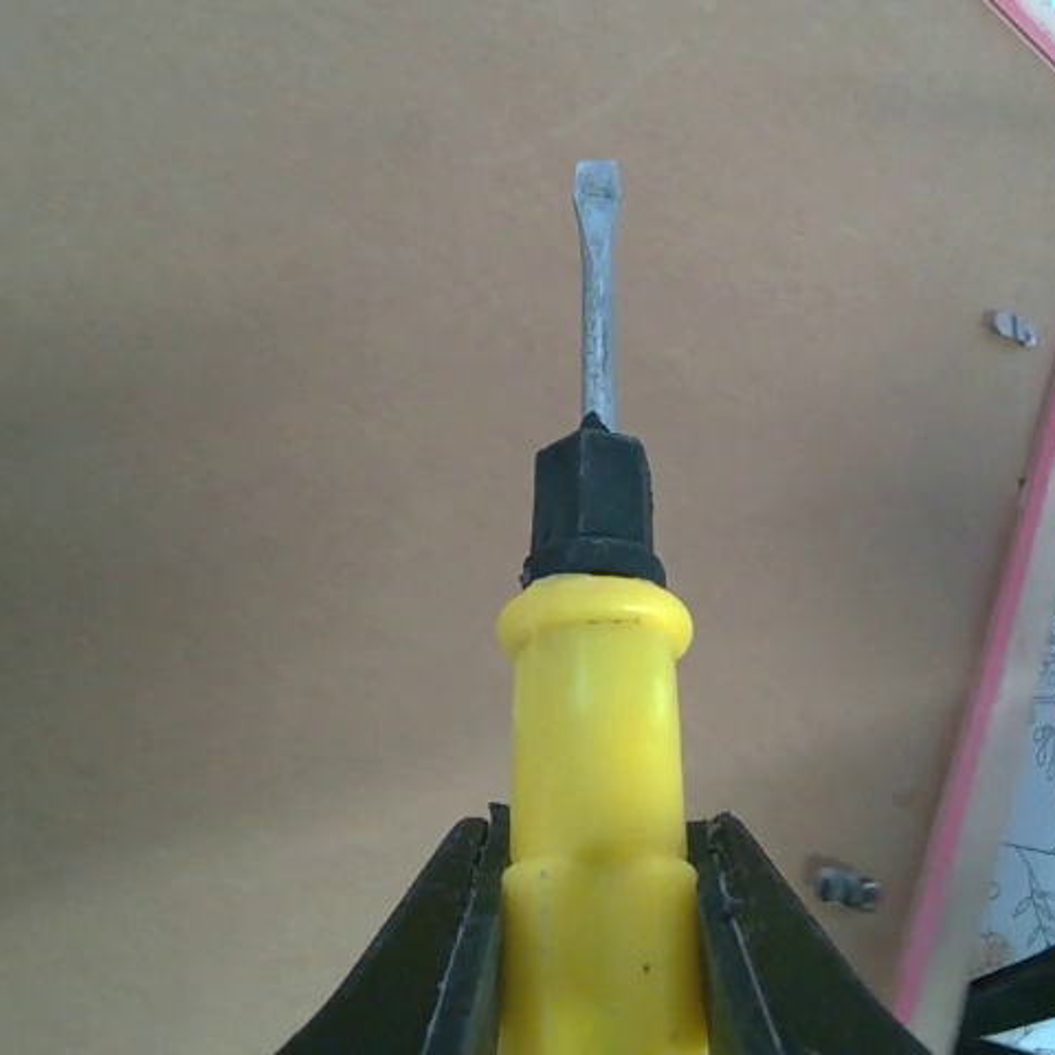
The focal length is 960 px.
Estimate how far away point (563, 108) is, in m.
0.233
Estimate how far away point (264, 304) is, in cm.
18.9
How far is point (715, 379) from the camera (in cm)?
23.6
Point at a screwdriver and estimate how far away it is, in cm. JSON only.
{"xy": [605, 976], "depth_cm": 7.0}
